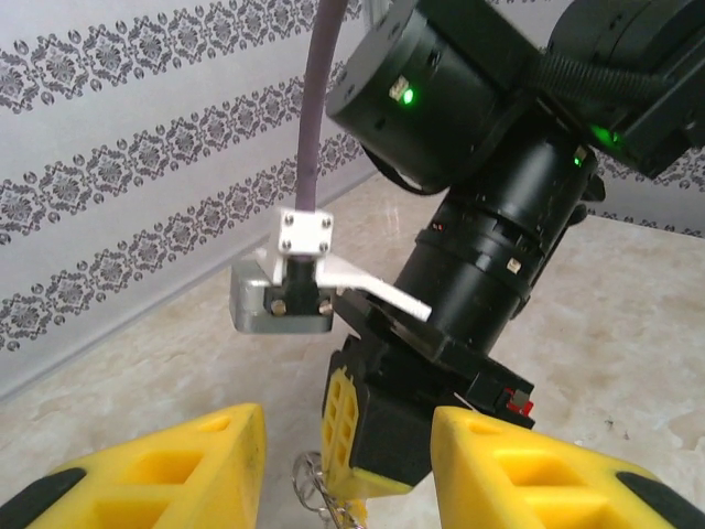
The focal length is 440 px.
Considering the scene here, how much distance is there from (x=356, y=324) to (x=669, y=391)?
0.40 metres

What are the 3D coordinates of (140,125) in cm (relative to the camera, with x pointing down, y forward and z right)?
(-20.2, 60.8, -29.0)

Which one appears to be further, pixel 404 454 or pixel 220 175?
pixel 220 175

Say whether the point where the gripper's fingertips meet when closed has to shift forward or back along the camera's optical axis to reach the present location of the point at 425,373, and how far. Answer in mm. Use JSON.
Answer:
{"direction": "forward", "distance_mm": 98}

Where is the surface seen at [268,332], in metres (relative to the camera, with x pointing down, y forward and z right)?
(0.025, 0.167, -0.030)

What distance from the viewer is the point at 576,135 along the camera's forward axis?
0.610ft

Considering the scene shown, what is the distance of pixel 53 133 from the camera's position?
535 millimetres

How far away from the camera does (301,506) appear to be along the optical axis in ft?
1.27

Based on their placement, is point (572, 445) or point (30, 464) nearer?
point (572, 445)

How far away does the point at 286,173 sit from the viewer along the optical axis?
830 mm

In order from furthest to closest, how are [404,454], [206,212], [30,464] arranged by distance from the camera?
[206,212] → [30,464] → [404,454]

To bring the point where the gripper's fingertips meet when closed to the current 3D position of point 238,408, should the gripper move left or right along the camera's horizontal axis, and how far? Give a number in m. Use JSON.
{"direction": "left", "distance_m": 0.023}

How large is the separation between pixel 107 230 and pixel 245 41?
365 mm

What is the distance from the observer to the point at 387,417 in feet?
0.61

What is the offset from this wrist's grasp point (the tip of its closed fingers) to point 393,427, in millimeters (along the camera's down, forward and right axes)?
(35, 94, 20)

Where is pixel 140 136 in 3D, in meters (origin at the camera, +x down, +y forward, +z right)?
(-0.188, 0.613, -0.291)

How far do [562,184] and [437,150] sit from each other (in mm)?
62

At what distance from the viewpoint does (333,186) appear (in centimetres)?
92.7

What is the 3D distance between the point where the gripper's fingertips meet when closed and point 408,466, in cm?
11.9

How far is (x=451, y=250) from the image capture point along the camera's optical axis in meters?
0.19

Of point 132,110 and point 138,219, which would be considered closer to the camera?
point 132,110

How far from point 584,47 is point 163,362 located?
554 millimetres

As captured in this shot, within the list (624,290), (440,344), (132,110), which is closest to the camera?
(440,344)

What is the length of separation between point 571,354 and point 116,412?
0.53m

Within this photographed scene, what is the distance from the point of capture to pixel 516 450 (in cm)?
7.2

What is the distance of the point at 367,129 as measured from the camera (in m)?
0.17

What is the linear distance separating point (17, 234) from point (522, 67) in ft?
1.99
